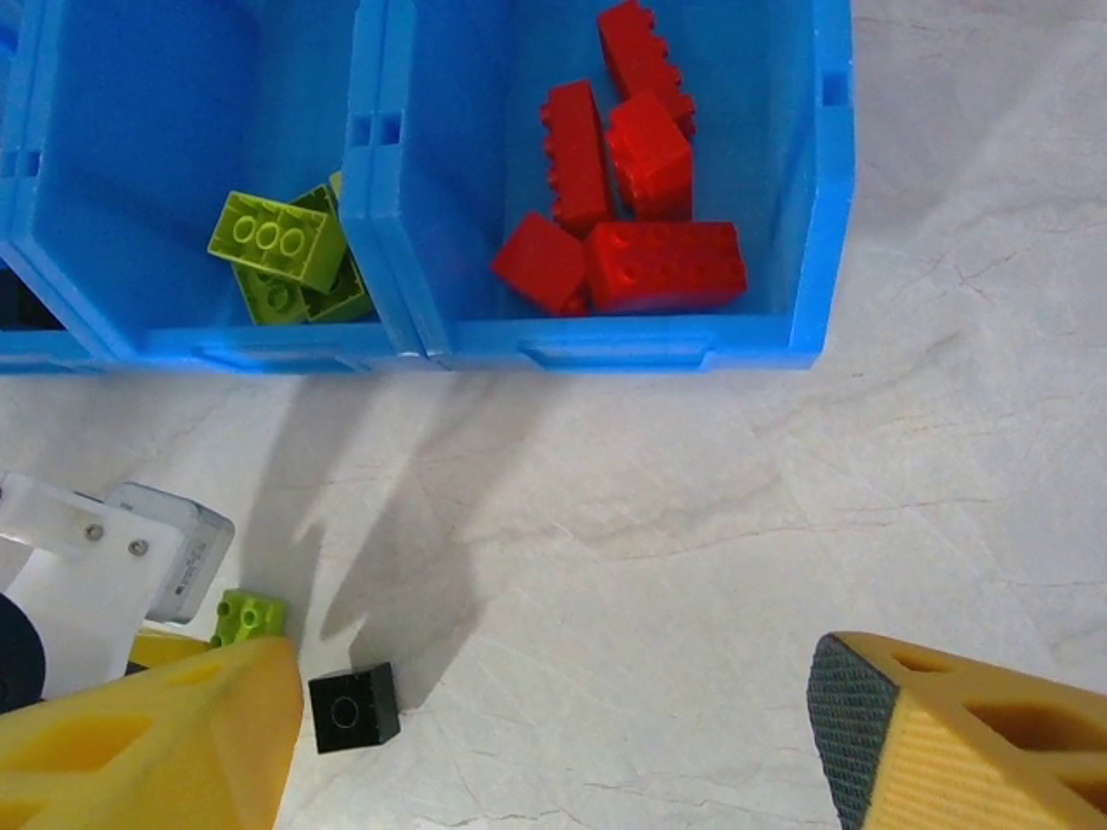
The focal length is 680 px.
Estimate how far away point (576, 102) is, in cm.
30.3
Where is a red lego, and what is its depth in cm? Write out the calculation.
Pixel: (647, 267)
Edge pixels: (588, 268), (744, 268)
Size in pixels = 744 − 588 = 156 px
Real size ≈ 6.6 cm
Depth = focal length × real size / size in pixels = 680 × 6.6 / 156 = 28.8 cm
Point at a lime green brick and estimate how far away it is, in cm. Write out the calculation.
Pixel: (248, 614)
Edge pixels: (218, 616), (283, 626)
Size in pixels = √((283 − 218)² + (626 − 616)²) = 66 px
Real size ≈ 3.1 cm
Depth = focal length × real size / size in pixels = 680 × 3.1 / 66 = 31.9 cm
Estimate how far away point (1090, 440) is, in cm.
26.8
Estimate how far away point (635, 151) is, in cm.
25.8
